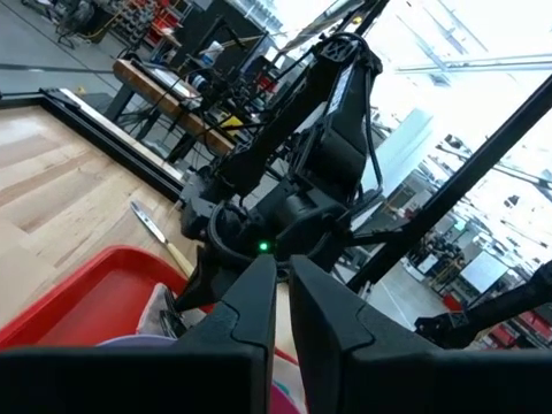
Question: Out of point (491, 74) and the knife at (148, 221), which one is the farther away?
Answer: point (491, 74)

Question: What's the length of the vector from point (342, 106) to the knife at (148, 221), in millimeters?
Answer: Roughly 349 mm in a straight line.

Question: Is point (16, 66) or is point (342, 106) the farther one from the camera?
Answer: My answer is point (16, 66).

Question: Depth of point (307, 117) from the viewer, in millimeters?
Answer: Close to 641 mm.

Question: Tell me how far it is between point (491, 74) and point (16, 66). Use millimeters.
Answer: Estimated: 4930 mm.

Question: farther from camera: point (116, 284) or point (105, 389)?
Answer: I'd go with point (116, 284).

